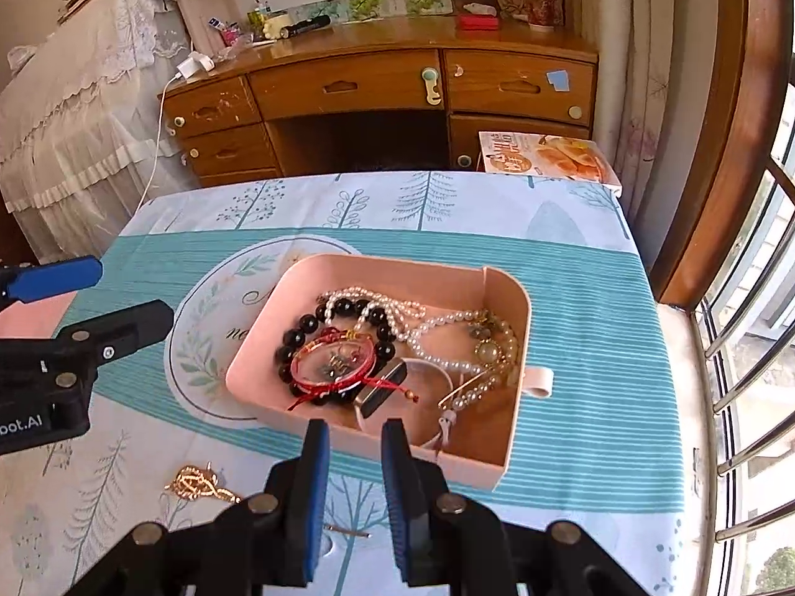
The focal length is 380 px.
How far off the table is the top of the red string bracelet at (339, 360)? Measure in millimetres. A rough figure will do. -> Roughly 33 millimeters.
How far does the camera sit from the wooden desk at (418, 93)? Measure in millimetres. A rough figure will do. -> Roughly 735 millimeters.
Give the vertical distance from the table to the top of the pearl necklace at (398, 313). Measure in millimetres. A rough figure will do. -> Roughly 20 millimeters.
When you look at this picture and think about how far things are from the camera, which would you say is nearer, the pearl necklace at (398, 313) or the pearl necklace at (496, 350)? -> The pearl necklace at (496, 350).
